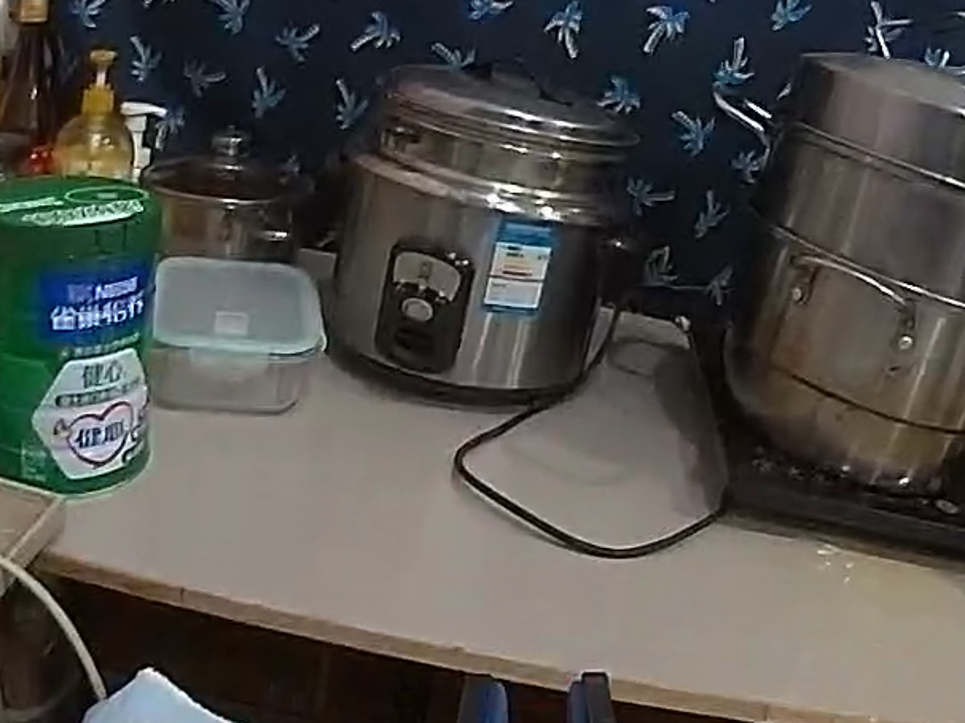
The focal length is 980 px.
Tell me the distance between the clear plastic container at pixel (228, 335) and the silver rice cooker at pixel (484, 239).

The straight-line distance between the clear plastic container at pixel (228, 335) and the silver rice cooker at pixel (484, 239) is 0.213 m.

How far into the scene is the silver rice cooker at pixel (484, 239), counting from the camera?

The silver rice cooker at pixel (484, 239) sits 0.760 m from the camera.

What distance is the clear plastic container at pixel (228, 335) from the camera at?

From the lens, the clear plastic container at pixel (228, 335) is about 0.710 m away.

